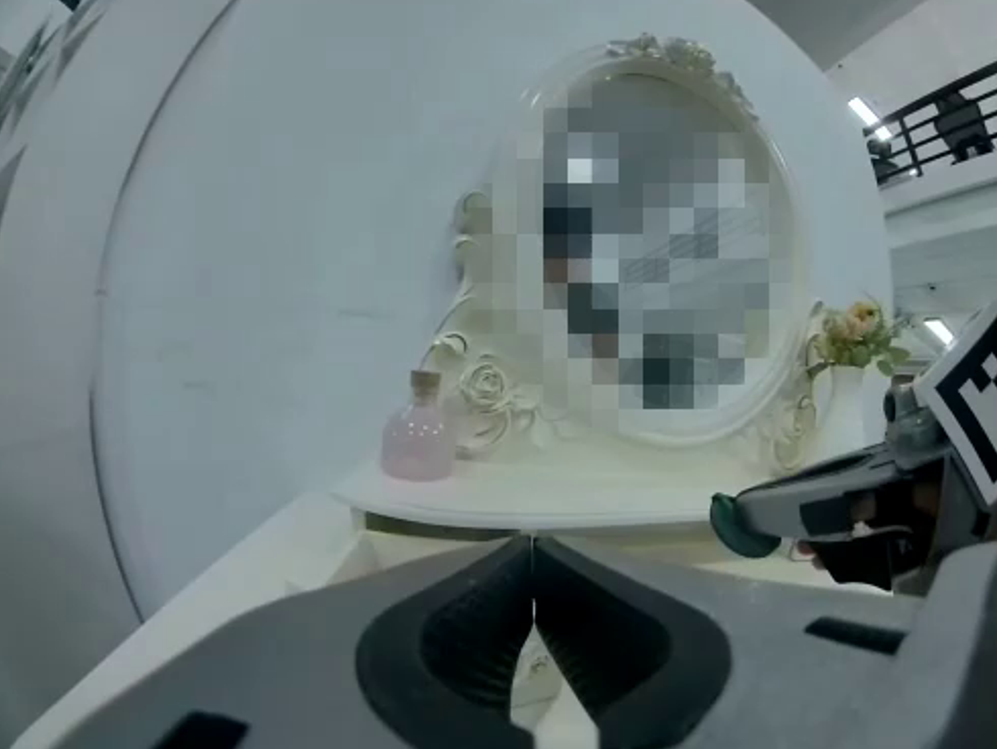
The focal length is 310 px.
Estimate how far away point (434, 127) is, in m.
0.357
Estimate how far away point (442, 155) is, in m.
0.363
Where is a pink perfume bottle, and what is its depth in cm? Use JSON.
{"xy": [418, 434], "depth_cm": 28.4}
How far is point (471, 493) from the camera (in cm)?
27.4
